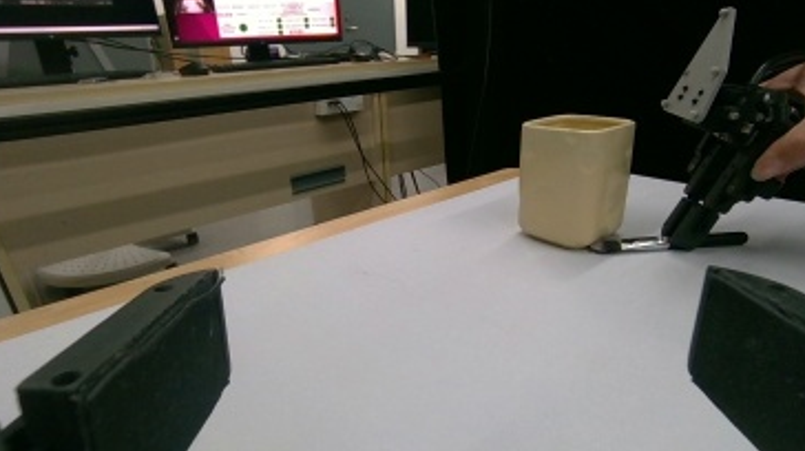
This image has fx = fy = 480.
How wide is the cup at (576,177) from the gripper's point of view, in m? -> 0.098
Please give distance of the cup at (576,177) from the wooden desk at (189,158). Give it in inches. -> 48.5
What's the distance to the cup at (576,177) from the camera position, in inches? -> 16.4
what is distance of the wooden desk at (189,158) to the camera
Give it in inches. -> 53.5
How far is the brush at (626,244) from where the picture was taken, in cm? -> 43.8
